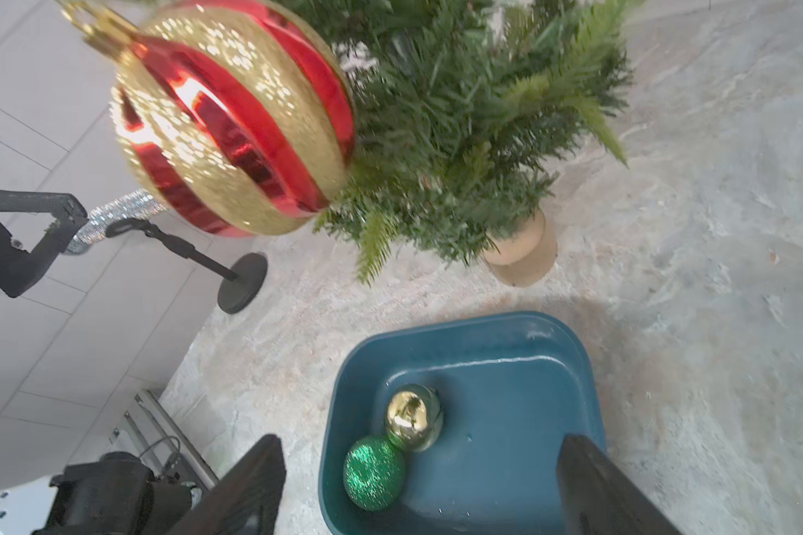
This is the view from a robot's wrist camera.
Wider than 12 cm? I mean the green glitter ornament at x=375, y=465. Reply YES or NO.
NO
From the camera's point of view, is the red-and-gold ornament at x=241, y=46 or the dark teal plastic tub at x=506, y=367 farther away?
The dark teal plastic tub is further away.
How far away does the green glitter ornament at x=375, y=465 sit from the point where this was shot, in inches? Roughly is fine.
It's 13 in away.
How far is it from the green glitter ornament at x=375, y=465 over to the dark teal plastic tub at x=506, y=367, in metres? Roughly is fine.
0.15 m
